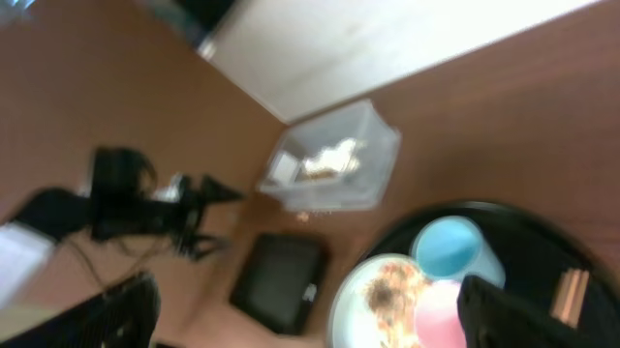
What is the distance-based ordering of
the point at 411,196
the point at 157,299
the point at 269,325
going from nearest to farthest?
1. the point at 157,299
2. the point at 411,196
3. the point at 269,325

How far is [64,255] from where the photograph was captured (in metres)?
0.796

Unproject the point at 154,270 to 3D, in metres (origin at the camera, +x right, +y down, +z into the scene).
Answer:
(-0.446, 0.284, 0.912)

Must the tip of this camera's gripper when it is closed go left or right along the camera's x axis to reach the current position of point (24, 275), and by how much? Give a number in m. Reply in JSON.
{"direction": "left", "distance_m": 0.310}

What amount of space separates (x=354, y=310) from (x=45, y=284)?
778 millimetres

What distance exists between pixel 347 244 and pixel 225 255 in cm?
52.0

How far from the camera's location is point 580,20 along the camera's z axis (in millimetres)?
483

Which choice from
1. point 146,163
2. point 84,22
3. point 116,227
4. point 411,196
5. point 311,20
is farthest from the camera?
point 84,22

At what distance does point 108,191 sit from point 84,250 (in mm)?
541

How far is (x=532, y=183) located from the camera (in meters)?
0.405

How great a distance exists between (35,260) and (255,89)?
32.91 inches

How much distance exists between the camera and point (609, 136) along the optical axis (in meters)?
0.369

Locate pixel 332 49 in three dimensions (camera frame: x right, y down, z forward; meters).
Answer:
(0.064, -0.310, 0.787)

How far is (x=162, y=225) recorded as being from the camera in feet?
1.486

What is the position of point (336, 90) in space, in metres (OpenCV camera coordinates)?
(0.086, -0.242, 0.919)

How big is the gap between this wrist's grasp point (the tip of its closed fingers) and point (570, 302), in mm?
351

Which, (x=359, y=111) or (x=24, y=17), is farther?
(x=24, y=17)

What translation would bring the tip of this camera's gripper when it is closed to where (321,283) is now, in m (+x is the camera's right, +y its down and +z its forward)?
(0.026, 0.174, 0.495)

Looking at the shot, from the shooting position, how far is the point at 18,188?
2.413ft

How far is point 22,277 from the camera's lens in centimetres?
34.0

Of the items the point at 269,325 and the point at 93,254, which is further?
the point at 93,254

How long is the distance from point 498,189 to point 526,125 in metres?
0.112

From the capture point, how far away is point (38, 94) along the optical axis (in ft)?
2.513

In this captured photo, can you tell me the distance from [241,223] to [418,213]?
2.112 ft

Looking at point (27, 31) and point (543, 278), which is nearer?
point (543, 278)

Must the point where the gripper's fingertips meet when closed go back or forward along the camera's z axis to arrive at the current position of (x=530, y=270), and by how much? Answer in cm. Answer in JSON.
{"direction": "forward", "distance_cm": 25.6}

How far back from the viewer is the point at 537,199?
391 millimetres
